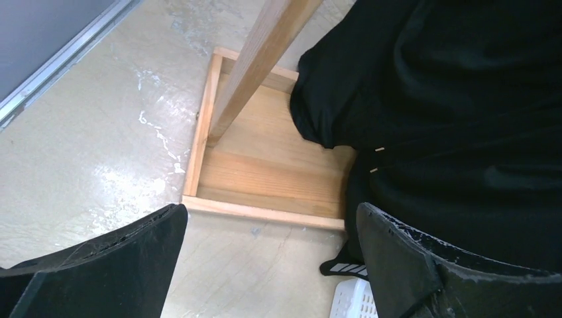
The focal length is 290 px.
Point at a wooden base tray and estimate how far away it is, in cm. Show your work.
Location: (266, 177)
Edge pixels: (262, 218), (284, 69)
Size in the image = √((284 − 262)² + (218 − 69)²) = 151 px
Real size ≈ 23.7 cm
Distance from the camera = focal length × real size / size in the image = 290 × 23.7 / 151 = 45.5 cm
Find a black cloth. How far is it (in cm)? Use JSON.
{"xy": [430, 81], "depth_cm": 32.1}
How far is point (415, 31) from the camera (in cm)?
33.3
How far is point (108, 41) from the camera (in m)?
0.403
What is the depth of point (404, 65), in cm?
34.6
